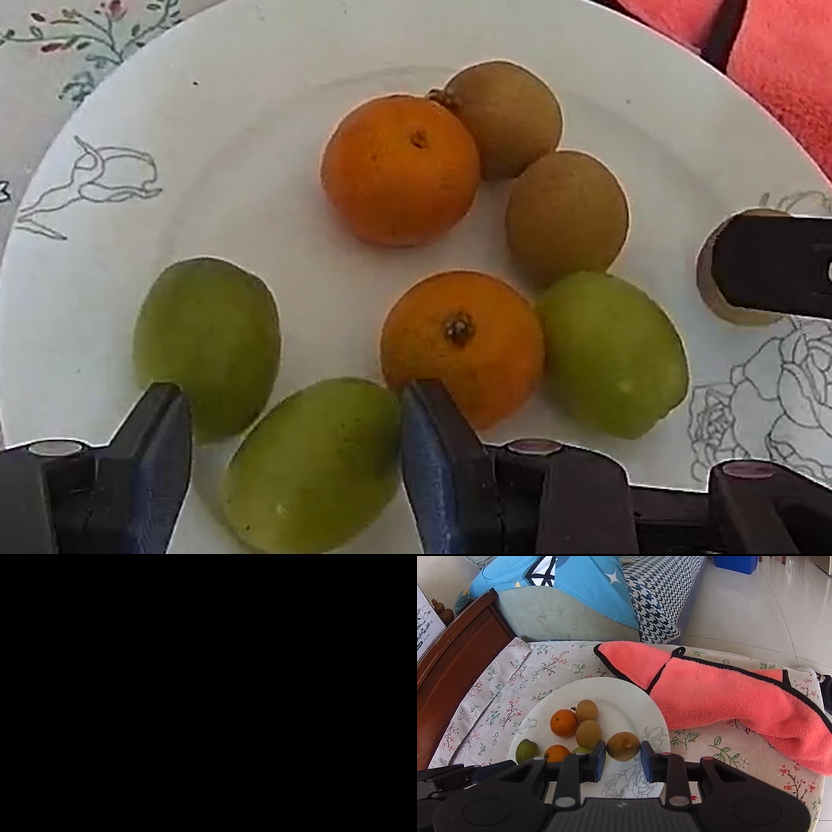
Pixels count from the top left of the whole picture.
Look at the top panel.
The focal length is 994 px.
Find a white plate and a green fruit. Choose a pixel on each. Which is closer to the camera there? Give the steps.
White plate: pixel (250, 74), depth ≈ 23.9 cm
Green fruit: pixel (313, 486), depth ≈ 16.2 cm
Comparison: 16.2 < 23.9
Answer: green fruit
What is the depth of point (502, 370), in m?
0.181
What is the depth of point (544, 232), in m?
0.206
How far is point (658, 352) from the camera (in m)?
0.186
